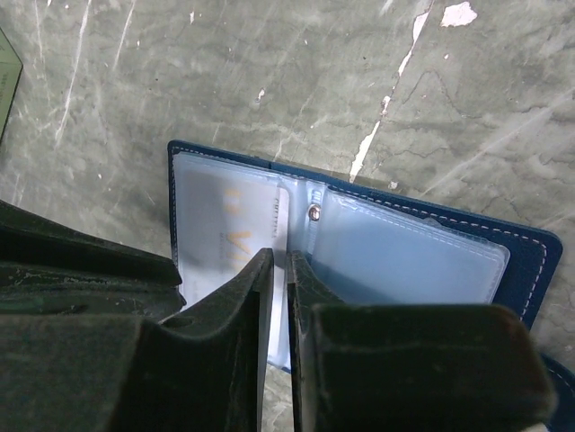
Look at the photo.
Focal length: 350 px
Operator: Next, the distance between the spot at 264,106 and the card @ 223,236.
(A) 239 millimeters
(B) 97 millimeters
(C) 152 millimeters
(D) 62 millimeters
Robot: D
Operator: How far away does the card @ 223,236 sit from the point where this was shot?
(A) 165 millimeters
(B) 108 millimeters
Robot: A
Operator: Give me the range from the camera to the spot at 322,278.
(A) 249 millimeters
(B) 143 millimeters
Robot: B
